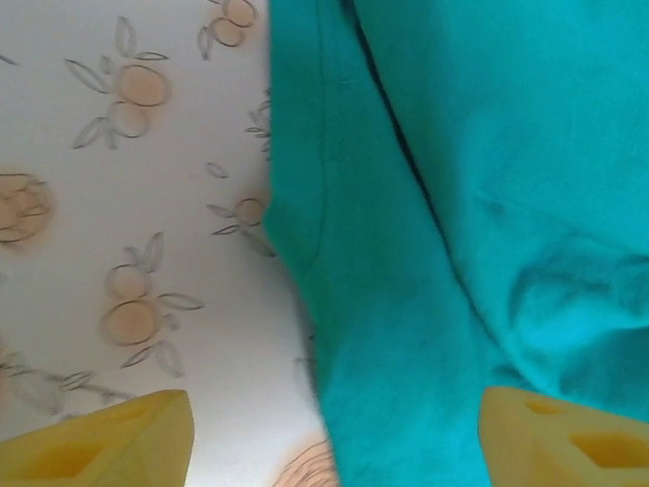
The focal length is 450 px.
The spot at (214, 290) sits 12.0 centimetres from the camera.
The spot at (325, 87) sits 13.3 centimetres from the camera.
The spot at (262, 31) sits 13.2 centimetres from the camera.
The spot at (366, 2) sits 13.4 centimetres from the camera.
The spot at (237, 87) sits 12.7 centimetres from the camera.
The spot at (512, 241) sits 15.0 centimetres from the camera.
